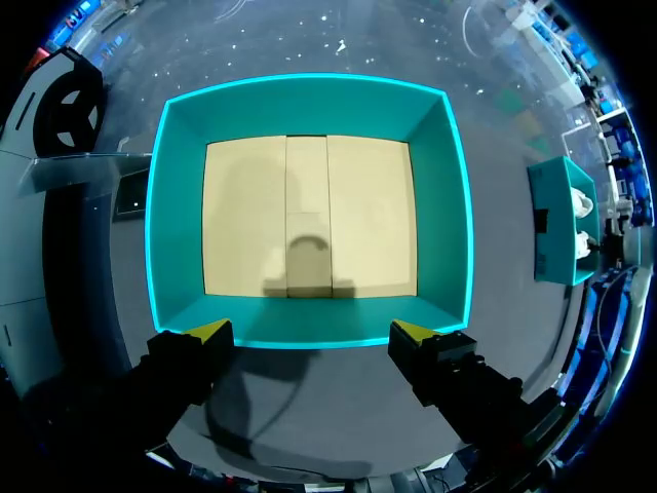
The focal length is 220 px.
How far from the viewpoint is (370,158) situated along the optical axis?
0.331m

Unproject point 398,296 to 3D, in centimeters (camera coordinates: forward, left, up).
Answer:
(33.0, -12.8, -8.4)

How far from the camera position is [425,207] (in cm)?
30.3

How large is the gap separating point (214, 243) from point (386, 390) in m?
0.419

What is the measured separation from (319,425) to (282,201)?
45.1 centimetres

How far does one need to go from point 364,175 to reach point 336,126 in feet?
0.296

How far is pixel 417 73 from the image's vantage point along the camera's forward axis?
0.341m

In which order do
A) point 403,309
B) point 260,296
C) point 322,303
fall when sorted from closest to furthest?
1. point 403,309
2. point 322,303
3. point 260,296

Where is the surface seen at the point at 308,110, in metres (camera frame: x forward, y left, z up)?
(0.262, 0.015, 0.187)

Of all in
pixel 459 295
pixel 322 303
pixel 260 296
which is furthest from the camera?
pixel 260 296

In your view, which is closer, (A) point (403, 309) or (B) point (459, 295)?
(B) point (459, 295)

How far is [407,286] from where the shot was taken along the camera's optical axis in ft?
1.098

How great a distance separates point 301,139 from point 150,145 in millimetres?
337

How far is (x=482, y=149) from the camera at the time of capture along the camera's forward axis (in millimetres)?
345

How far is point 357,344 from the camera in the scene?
0.196 metres

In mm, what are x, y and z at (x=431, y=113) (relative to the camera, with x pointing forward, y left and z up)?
(235, -157, 184)

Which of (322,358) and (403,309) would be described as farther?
(322,358)

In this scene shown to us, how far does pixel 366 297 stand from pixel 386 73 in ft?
1.480

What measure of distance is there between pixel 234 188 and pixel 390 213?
254mm

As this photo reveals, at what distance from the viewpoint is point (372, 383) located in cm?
34.2

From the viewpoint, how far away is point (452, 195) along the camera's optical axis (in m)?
0.228

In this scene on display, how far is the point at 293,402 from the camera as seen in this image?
0.338 m

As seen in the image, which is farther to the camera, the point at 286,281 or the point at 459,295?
the point at 286,281
